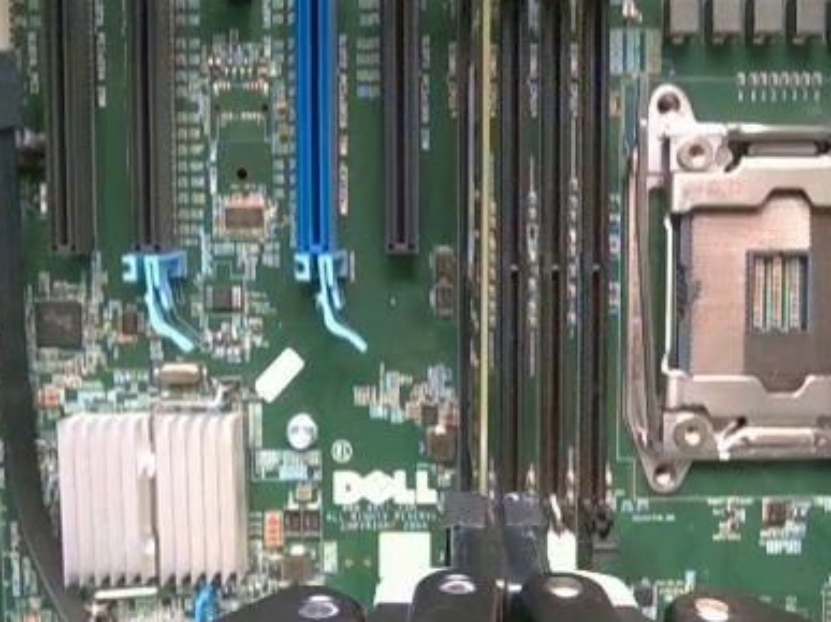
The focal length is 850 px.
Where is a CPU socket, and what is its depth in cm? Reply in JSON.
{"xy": [782, 320], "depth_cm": 21.3}
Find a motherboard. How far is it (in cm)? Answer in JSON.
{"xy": [482, 78], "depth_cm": 20.8}
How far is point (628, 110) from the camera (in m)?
0.213
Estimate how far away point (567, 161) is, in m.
0.211
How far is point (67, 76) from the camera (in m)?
0.203
